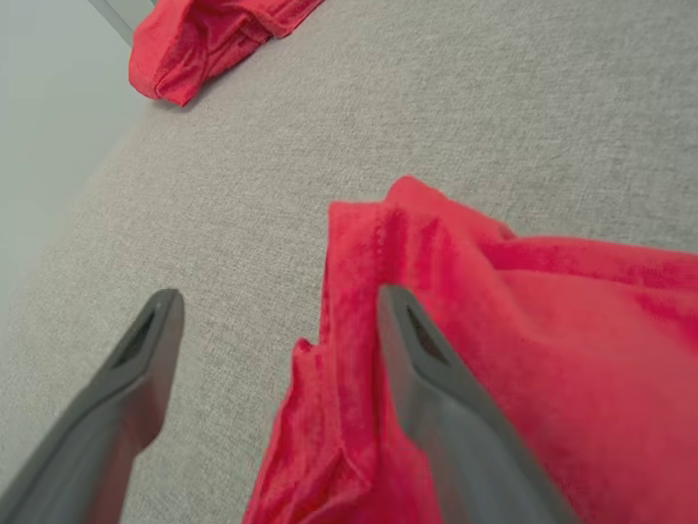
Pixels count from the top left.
Find the distance between the spot at pixel <673, 221> and the camera.
1) 279 mm 2) 88 mm 3) 156 mm
=> 3
The spot at pixel <230, 8> to the spot at pixel <94, 488>, how far?
1) 374 mm 2) 214 mm
=> 1
What's the depth to the spot at pixel <227, 70>?
1) 854 mm 2) 390 mm
=> 2
Estimate how far from the lens the spot at pixel <94, 488> is.
1) 62 mm 2) 100 mm
=> 1
Identify the one closer to the camera: the spot at pixel <573, 259> or the spot at pixel <377, 8>.
1) the spot at pixel <377, 8> 2) the spot at pixel <573, 259>
=> 2
